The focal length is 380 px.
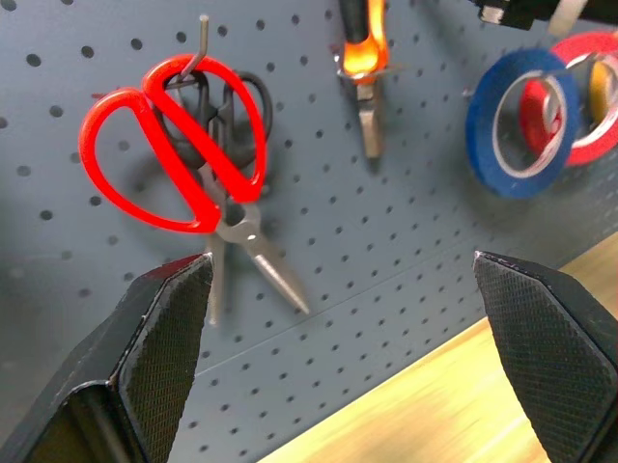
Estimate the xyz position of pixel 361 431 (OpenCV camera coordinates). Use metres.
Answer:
(0.044, 0.164, 0.312)

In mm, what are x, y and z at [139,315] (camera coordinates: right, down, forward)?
(-30, 15, 68)

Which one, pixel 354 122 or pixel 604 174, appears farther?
pixel 604 174

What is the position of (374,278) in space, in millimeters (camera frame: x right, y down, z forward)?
(57, 39, 329)

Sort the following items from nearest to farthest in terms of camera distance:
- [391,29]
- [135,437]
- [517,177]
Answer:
[135,437], [391,29], [517,177]

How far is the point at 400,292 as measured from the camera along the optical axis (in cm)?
35.0

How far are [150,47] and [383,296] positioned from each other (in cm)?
25.9

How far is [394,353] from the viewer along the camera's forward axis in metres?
0.366

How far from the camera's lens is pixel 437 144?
1.019ft

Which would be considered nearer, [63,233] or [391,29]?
[63,233]

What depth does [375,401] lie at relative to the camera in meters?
0.336

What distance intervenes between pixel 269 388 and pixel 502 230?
0.912 feet

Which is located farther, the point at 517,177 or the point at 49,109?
the point at 517,177

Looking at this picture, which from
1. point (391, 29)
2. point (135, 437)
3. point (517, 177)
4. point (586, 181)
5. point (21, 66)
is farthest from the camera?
point (586, 181)

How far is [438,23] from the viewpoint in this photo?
0.276 m

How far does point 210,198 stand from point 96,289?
9.2 centimetres

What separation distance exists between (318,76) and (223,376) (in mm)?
222

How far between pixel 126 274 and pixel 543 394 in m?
0.218

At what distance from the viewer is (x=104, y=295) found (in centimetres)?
22.8

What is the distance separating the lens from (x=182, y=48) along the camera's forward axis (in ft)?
0.653

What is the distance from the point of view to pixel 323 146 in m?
0.261

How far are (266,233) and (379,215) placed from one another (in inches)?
3.95

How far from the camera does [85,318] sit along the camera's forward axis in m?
0.228
